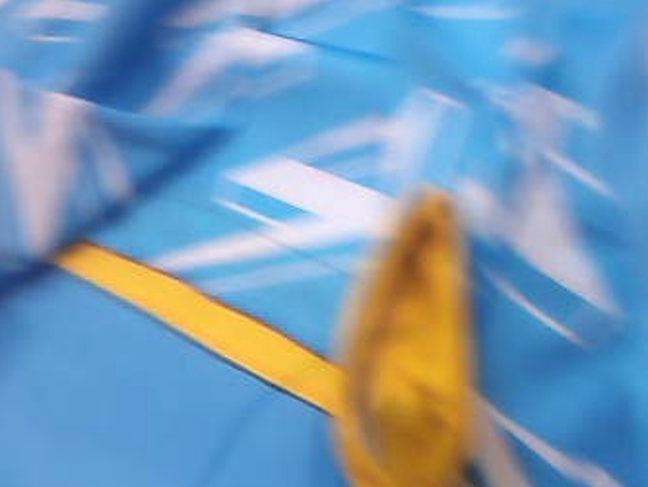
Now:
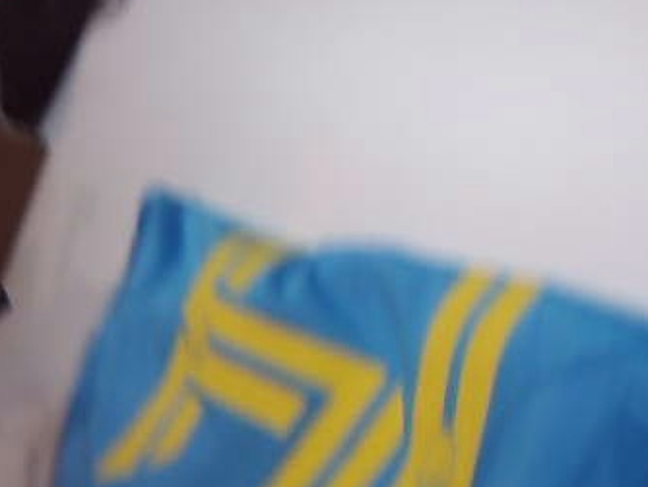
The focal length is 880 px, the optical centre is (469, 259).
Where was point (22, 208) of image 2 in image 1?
out of view
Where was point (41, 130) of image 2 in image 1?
out of view
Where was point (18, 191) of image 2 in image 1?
out of view
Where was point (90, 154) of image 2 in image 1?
out of view
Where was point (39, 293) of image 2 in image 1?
out of view
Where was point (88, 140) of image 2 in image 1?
out of view
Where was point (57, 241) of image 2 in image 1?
out of view
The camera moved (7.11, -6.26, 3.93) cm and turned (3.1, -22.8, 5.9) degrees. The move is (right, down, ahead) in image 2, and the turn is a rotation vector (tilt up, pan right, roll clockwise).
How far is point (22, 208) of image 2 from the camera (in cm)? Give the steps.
Same point in image 1: out of view, so can't triangulate
Depth by eye: about 73.7 cm
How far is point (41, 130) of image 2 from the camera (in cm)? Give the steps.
Same point in image 1: out of view, so can't triangulate
Depth by eye: about 76.6 cm
